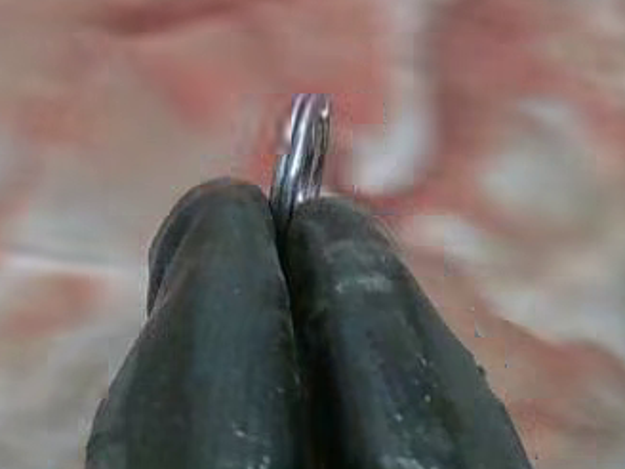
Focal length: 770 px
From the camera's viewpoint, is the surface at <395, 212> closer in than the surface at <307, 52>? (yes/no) no
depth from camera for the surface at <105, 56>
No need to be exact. About 20 centimeters from the camera.
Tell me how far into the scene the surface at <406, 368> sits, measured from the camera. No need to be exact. I'd say 6 centimeters.
